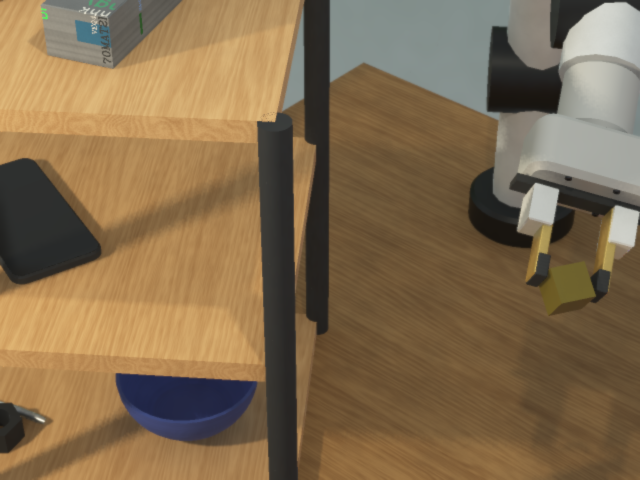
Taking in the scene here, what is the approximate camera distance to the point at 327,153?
1.140 m

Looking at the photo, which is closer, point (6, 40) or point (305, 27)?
point (6, 40)

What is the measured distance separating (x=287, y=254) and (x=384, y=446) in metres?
0.346

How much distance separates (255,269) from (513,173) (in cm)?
41.8

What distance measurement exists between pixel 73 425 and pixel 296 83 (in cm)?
178.8

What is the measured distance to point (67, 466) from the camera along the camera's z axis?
3.628 ft

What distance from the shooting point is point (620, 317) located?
1.276m

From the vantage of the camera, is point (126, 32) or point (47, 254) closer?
point (126, 32)

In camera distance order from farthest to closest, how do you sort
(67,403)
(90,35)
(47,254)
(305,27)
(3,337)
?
(67,403)
(305,27)
(47,254)
(3,337)
(90,35)

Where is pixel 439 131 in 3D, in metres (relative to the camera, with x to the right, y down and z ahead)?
(0.134, -0.121, 1.529)

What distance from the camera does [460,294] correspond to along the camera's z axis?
1.303 m

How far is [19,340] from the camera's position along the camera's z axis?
93.7 centimetres

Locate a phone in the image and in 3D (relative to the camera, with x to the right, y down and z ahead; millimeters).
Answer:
[39, 226], at (-211, -10, 1027)

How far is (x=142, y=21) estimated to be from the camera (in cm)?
86.9

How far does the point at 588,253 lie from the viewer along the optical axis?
1353mm

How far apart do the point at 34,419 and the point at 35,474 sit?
5.8cm

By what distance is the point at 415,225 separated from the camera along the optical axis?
1.390m

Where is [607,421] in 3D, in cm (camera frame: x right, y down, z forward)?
(24.6, 15.5, 116.8)
